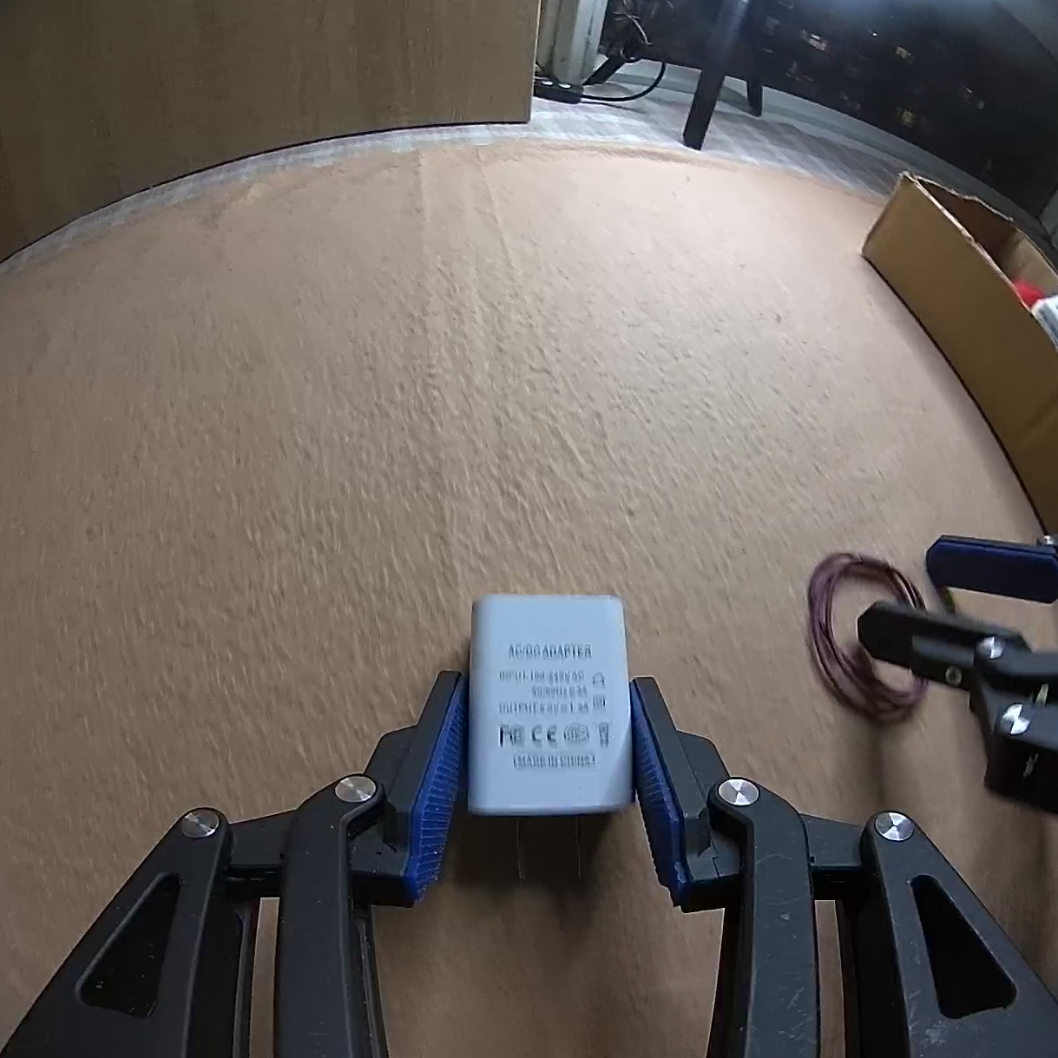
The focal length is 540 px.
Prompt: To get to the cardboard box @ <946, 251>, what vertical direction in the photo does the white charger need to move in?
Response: up

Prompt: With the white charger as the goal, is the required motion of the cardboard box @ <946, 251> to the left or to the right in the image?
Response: left

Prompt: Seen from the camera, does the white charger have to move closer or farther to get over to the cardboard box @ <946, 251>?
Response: farther

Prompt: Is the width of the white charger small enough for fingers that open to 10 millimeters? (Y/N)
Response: N

